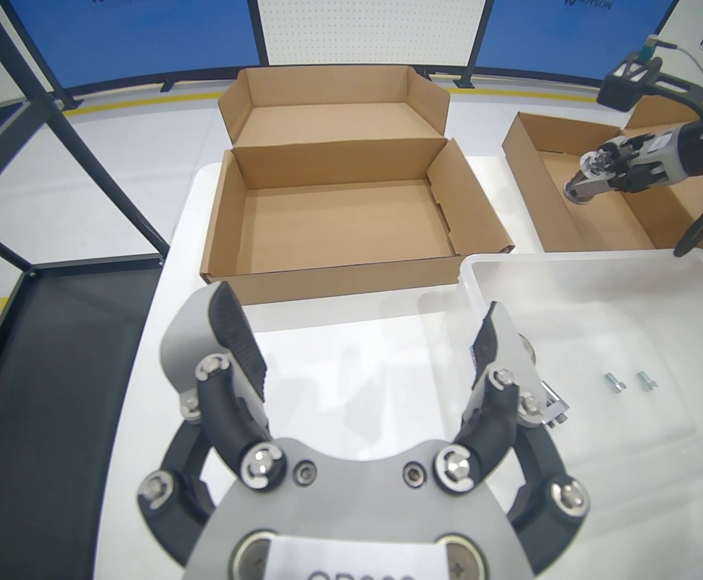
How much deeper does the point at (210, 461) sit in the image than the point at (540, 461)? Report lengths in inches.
Around 6.6 inches.
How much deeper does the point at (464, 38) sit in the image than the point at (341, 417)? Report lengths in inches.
Around 49.3 inches.
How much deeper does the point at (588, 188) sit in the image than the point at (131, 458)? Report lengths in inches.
Around 3.6 inches.
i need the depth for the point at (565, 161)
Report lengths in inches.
Around 18.6 inches.
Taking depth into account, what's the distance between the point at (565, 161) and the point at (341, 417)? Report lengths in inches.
Around 23.6 inches.
